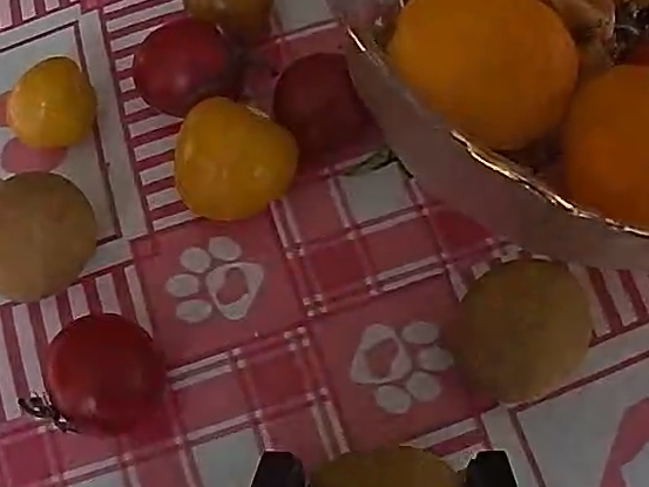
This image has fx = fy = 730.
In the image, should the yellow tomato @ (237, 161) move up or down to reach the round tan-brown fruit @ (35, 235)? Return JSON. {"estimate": "down"}
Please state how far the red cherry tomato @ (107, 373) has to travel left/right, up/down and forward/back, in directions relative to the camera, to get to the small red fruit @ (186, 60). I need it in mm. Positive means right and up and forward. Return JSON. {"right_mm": 7, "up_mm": 61, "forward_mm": 20}
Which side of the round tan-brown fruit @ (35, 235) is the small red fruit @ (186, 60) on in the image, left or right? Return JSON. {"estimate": "right"}
